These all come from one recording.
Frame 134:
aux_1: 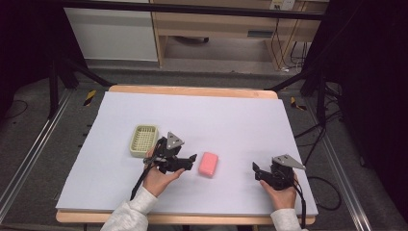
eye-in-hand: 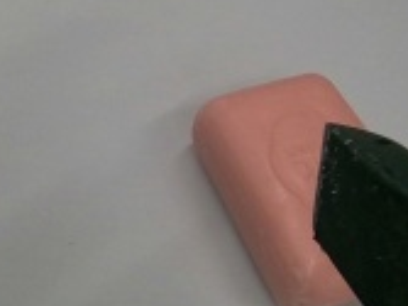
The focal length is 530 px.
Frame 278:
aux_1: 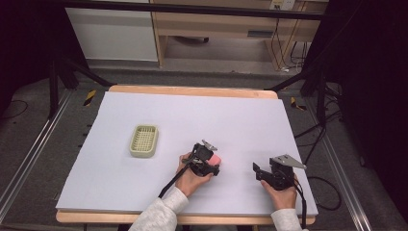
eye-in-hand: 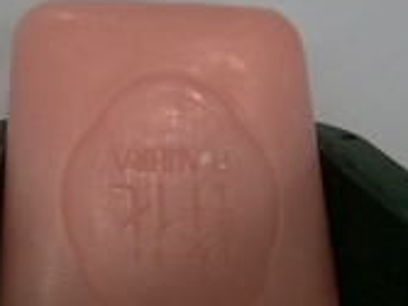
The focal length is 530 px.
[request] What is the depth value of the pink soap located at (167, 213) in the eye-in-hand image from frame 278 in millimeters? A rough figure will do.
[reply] 73
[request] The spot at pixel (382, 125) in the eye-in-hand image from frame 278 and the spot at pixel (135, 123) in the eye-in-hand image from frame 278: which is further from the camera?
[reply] spot at pixel (382, 125) in the eye-in-hand image from frame 278
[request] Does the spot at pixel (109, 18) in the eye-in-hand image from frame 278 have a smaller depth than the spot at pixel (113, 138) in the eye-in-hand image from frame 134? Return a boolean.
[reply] true
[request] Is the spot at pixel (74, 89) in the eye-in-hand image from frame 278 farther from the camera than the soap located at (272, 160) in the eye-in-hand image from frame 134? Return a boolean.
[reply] false
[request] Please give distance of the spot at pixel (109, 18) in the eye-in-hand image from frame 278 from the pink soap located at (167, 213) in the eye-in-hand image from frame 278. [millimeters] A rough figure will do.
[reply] 31
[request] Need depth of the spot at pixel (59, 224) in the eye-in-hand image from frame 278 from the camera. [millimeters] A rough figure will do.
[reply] 69
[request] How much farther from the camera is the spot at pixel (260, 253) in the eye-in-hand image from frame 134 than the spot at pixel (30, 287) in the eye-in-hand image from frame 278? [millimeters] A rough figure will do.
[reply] 109
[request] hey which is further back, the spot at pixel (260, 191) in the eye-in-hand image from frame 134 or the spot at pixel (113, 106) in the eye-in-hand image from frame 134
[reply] spot at pixel (113, 106) in the eye-in-hand image from frame 134
